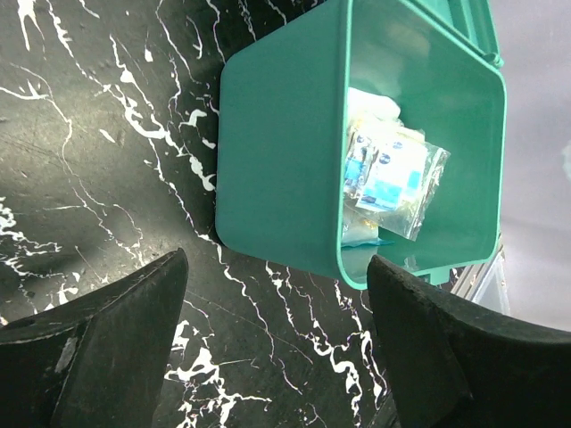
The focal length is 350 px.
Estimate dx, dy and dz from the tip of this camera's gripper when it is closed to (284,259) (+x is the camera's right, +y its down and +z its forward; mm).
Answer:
(5, 6, 56)

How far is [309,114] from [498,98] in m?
0.209

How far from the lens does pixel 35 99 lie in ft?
0.610

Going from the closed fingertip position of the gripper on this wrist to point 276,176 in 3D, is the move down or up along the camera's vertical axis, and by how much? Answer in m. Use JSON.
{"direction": "up", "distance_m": 0.042}

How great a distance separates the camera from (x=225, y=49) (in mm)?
259

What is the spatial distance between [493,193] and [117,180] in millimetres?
294

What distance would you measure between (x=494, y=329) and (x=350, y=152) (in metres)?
0.214

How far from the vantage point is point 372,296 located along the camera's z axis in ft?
0.454

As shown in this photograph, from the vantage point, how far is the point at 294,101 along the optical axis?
188 millimetres

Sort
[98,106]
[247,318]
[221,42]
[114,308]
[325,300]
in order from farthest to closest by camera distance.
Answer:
[325,300]
[247,318]
[221,42]
[98,106]
[114,308]

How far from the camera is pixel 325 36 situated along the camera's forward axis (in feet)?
0.564

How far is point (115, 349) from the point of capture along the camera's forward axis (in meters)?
0.086

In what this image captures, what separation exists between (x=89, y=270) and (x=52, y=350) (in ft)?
0.533

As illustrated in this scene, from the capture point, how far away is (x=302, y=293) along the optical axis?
326 mm

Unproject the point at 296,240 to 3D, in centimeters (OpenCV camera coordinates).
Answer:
(0.9, 1.3, 18.6)

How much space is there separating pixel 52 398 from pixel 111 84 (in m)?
0.194

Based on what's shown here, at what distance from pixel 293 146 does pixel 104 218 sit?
0.122 metres

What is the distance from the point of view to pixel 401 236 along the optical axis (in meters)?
0.339

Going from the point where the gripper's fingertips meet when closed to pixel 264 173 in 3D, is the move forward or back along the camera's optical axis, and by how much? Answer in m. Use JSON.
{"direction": "forward", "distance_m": 0.059}

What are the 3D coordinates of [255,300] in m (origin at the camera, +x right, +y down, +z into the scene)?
(-0.020, 0.070, 0.291)

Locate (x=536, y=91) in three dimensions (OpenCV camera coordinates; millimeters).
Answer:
(356, -173, 478)

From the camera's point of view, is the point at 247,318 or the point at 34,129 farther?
the point at 247,318

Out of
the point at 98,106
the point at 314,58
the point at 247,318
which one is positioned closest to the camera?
the point at 314,58

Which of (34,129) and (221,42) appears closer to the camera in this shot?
(34,129)

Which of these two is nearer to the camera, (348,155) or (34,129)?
(34,129)

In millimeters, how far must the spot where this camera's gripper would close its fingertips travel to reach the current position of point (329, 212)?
38

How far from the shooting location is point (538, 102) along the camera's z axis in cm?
48.4
